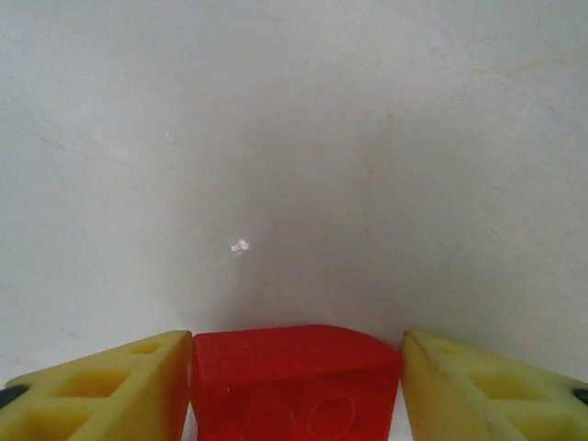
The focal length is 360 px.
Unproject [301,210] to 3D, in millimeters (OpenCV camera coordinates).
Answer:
(3, -3, 95)

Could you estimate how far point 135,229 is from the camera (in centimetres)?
11.2

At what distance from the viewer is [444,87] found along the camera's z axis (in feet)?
0.264

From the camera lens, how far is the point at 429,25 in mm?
79

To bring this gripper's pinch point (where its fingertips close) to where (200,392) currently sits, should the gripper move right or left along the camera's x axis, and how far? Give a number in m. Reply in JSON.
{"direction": "left", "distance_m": 0.021}

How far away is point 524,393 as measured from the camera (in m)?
0.068

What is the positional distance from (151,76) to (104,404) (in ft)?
0.275

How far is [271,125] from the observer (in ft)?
0.308

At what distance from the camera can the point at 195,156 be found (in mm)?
102

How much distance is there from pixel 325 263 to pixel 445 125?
1.73 inches

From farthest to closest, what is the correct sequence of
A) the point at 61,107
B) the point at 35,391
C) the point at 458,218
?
the point at 61,107 > the point at 458,218 > the point at 35,391

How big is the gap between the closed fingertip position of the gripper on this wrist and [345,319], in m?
0.015

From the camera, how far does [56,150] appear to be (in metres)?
0.117

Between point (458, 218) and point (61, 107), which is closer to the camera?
point (458, 218)

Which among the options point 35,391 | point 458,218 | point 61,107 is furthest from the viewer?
point 61,107

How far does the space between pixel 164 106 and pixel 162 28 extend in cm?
2.1

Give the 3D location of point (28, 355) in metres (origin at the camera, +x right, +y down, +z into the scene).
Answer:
(-0.101, 0.051, 0.137)

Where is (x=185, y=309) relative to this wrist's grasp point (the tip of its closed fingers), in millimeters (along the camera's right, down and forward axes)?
(-34, -6, 17)

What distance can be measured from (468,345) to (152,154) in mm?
98

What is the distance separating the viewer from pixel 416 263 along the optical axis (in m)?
0.088

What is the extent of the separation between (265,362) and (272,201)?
0.040 m

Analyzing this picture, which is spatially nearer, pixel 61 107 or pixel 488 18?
pixel 488 18

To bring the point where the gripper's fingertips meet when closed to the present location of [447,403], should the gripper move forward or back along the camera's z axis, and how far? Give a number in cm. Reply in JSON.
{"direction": "back", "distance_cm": 2.6}

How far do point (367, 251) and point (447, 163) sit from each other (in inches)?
1.11

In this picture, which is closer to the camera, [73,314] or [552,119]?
[552,119]

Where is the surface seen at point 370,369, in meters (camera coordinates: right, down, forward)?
(0.018, 0.034, 0.081)

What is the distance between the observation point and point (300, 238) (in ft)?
0.316
